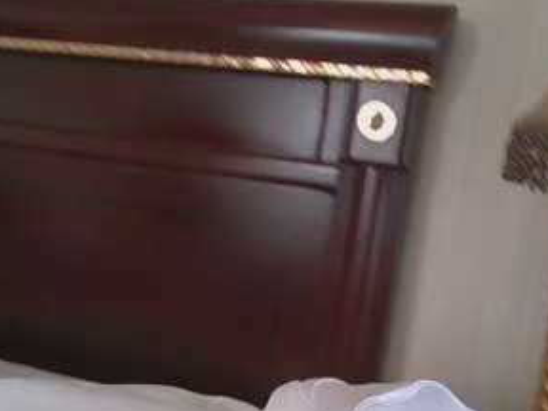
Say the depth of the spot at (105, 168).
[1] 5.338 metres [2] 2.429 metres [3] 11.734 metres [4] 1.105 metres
[4] 1.105 metres

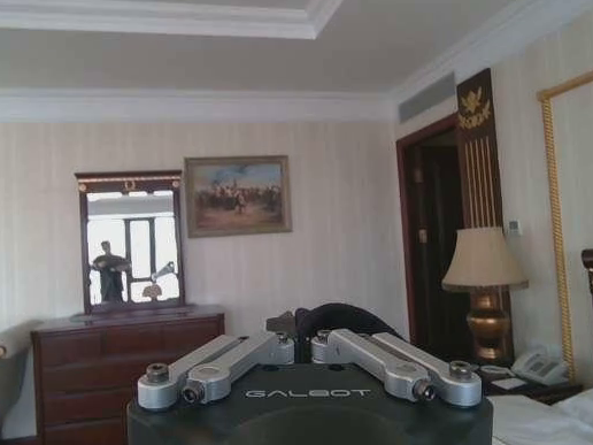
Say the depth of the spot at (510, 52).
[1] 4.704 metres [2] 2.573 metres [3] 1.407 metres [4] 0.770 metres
[2] 2.573 metres

